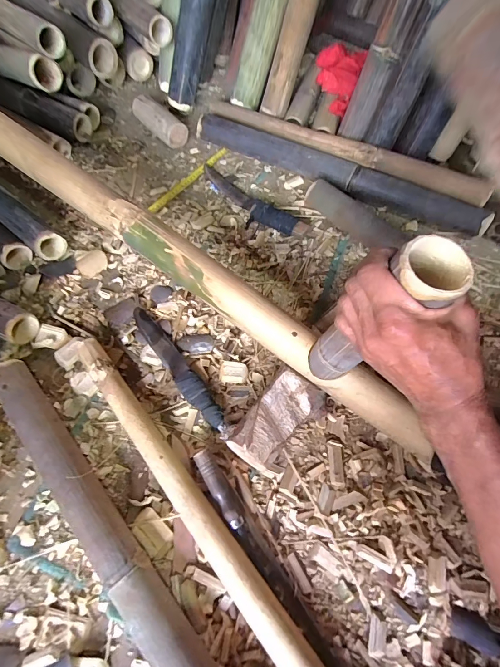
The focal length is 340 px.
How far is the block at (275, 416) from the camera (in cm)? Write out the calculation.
Edges: (306, 380), (248, 465)
Actual size ≈ 15.2 cm
Size in the image = √((306 - 248)² + (465 - 380)²) = 103 px
Distance from the camera = focal length × actual size / size in the image = 340 × 15.2 / 103 = 50.2 cm
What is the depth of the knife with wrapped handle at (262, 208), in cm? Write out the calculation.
Edges: (204, 169), (309, 232)
Actual size ≈ 26.3 cm
Size in the image = √((309 - 204)² + (232 - 169)²) = 122 px
Distance from the camera = focal length × actual size / size in the image = 340 × 26.3 / 122 = 73.3 cm
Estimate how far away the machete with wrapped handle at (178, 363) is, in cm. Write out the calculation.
Edges: (136, 307), (222, 433)
Actual size ≈ 25.3 cm
Size in the image = √((222 - 136)² + (433 - 307)²) = 153 px
Distance from the camera = focal length × actual size / size in the image = 340 × 25.3 / 153 = 56.2 cm
